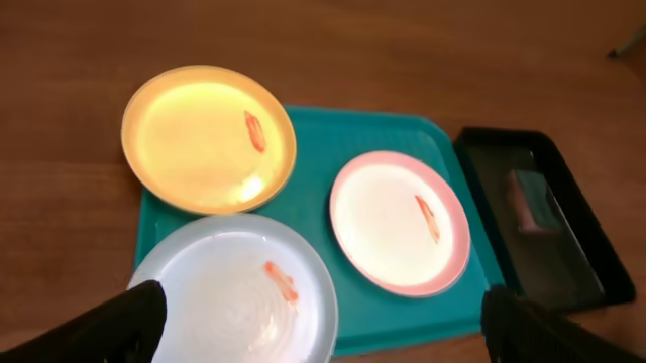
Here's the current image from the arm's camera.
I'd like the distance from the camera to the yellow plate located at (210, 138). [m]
About 0.382 m.
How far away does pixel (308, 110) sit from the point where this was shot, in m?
About 0.450 m.
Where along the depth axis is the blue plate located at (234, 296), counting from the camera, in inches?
About 12.3 in.
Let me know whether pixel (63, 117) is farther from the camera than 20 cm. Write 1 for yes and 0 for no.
1
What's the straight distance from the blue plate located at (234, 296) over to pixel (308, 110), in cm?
About 25.8 cm.
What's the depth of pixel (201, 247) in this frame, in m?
About 0.324 m.
